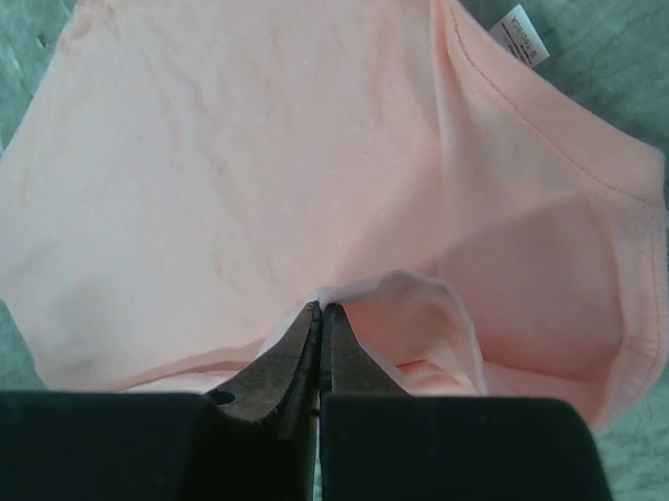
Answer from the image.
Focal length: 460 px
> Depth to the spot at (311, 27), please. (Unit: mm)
248
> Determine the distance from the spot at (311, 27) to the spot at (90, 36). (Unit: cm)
20.9
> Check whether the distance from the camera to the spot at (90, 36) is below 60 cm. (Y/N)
Y
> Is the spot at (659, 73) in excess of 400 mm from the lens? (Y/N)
N
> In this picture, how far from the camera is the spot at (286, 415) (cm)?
4.0
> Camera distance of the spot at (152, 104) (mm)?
335
